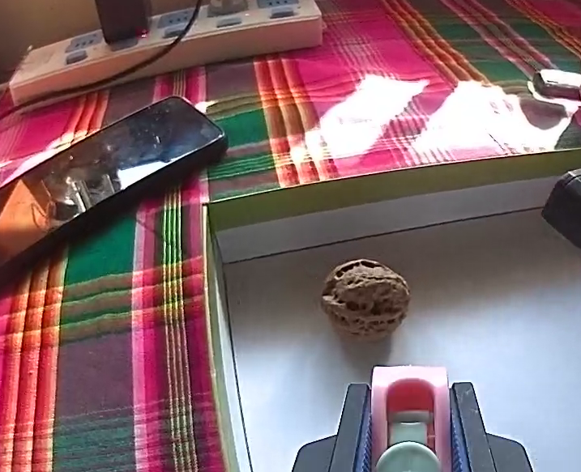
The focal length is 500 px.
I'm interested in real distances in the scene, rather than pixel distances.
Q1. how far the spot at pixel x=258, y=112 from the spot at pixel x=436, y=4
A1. ~258 mm

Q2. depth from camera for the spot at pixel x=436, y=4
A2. ~438 mm

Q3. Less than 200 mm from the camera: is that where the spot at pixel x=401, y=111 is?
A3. nope

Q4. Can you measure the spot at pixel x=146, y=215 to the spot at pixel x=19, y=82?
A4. ~207 mm

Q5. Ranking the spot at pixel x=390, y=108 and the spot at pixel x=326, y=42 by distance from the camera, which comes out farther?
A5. the spot at pixel x=326, y=42

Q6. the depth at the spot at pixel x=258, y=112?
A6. ~300 mm

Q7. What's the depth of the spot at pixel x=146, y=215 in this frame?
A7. ~246 mm

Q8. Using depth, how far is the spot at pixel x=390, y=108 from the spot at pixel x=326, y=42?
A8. ~117 mm

